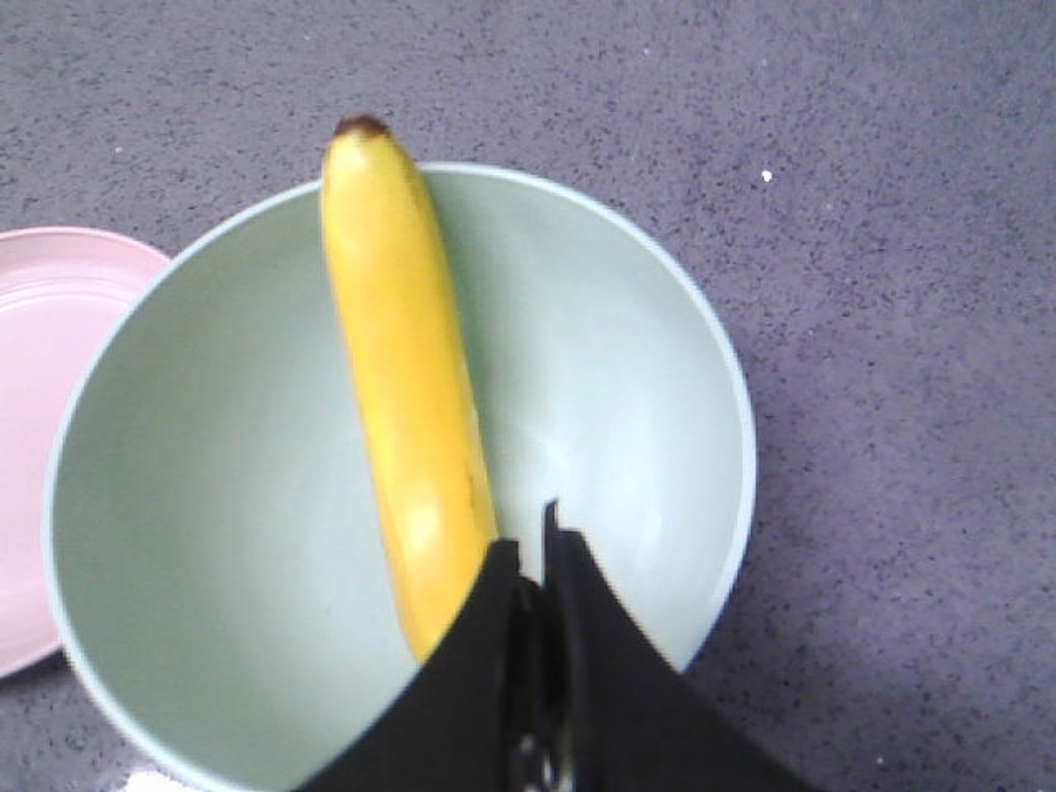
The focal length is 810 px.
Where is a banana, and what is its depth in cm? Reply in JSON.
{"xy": [383, 243], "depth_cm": 25.2}
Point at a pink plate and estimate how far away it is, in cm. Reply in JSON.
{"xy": [71, 281], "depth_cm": 36.8}
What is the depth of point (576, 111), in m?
0.417
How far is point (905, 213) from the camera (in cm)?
37.6
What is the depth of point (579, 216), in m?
0.266
